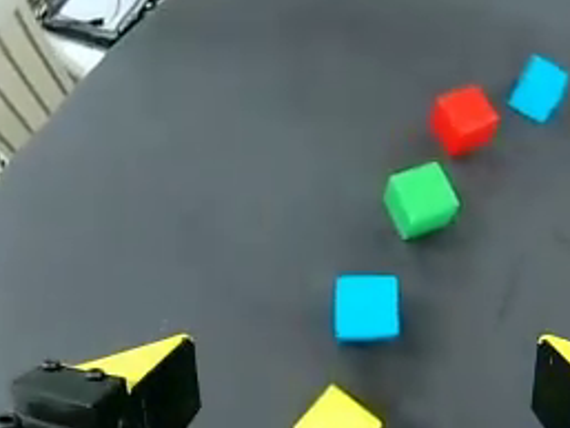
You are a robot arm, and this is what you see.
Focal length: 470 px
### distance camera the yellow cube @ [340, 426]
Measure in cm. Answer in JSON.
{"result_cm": 20.4}

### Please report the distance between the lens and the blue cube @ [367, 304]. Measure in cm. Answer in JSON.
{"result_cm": 22.7}

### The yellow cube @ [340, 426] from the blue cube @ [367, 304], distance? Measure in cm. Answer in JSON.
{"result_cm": 6.2}

